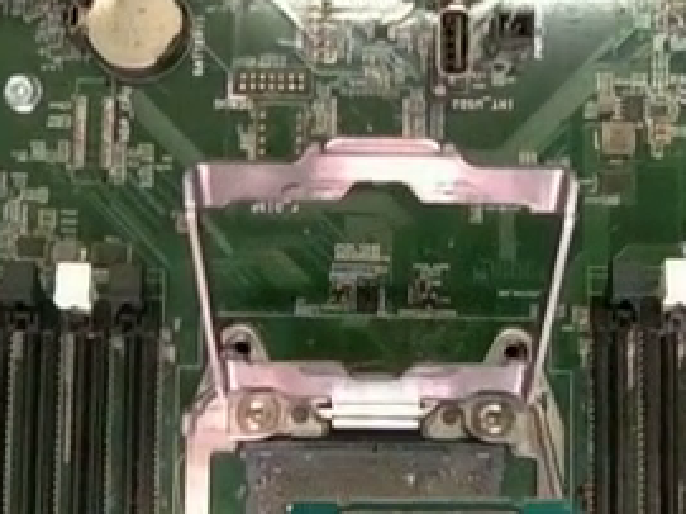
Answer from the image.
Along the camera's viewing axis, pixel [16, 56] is 20.9 centimeters out.
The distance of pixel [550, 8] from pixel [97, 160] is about 9.9 centimeters.
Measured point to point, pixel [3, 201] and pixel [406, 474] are 9.9 centimeters apart.
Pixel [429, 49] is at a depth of 20.7 centimeters.
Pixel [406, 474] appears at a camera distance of 20.0 centimeters.
